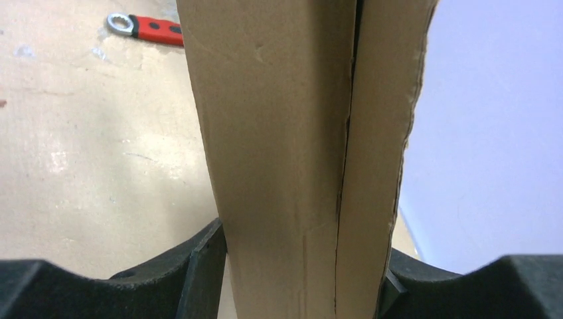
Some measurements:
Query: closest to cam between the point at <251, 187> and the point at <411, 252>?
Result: The point at <251, 187>
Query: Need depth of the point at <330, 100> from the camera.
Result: About 95 mm
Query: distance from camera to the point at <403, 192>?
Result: About 584 mm
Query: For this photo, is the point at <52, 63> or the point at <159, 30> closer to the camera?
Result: The point at <52, 63>
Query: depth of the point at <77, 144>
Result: About 296 mm
